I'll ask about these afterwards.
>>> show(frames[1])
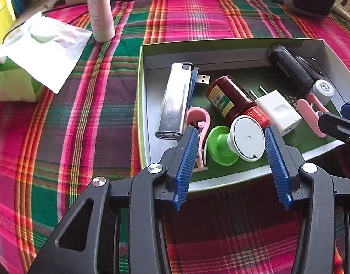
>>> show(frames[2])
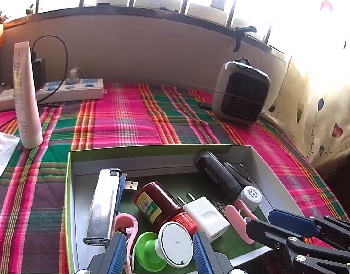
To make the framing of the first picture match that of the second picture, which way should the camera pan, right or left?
Right.

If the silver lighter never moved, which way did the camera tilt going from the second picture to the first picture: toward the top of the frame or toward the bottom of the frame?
Toward the bottom of the frame.

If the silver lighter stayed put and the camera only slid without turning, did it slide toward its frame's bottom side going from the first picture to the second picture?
No.

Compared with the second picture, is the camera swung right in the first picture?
No.

